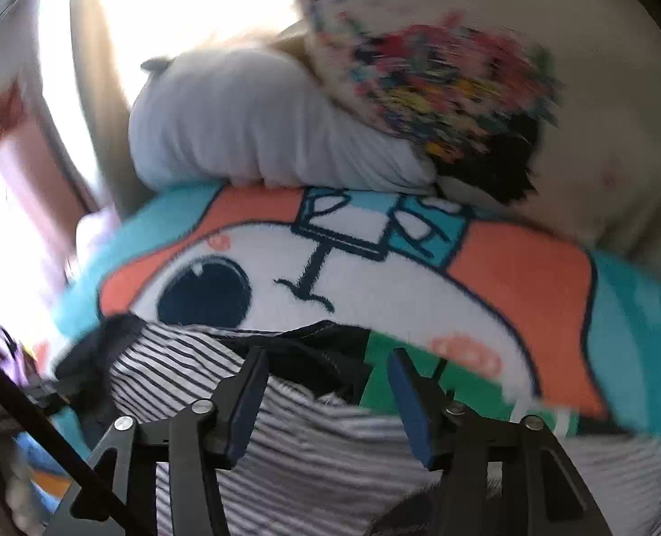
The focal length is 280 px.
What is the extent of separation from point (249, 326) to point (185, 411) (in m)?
0.124

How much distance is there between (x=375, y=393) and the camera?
0.131m

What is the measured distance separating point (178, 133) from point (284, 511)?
35.0cm

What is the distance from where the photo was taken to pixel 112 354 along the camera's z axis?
0.139 metres

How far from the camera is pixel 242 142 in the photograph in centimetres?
25.2

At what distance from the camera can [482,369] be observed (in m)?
0.141

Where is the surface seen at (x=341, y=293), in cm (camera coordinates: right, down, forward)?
(0.8, 1.8, 19.9)

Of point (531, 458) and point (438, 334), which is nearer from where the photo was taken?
point (531, 458)

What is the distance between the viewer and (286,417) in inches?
4.71

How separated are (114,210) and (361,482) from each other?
2.130 feet

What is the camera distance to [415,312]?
0.582 ft

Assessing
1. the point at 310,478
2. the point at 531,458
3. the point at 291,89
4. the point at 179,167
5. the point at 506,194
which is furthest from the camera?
the point at 179,167

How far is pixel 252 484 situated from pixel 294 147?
0.867 ft

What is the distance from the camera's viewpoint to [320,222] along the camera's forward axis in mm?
259

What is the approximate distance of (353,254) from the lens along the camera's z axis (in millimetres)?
223

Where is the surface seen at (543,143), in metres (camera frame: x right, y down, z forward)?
(0.143, -0.086, 0.134)

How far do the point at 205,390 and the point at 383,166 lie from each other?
0.231 m

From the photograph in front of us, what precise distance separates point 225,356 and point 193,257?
0.505 ft

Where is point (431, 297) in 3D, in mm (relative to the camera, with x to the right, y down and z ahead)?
(70, 20, 183)

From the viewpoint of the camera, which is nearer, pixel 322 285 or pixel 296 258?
pixel 322 285

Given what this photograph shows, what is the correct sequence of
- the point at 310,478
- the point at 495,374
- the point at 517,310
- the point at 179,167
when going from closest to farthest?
the point at 310,478 → the point at 495,374 → the point at 517,310 → the point at 179,167

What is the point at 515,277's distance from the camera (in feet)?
0.592

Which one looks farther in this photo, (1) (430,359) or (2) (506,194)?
(2) (506,194)
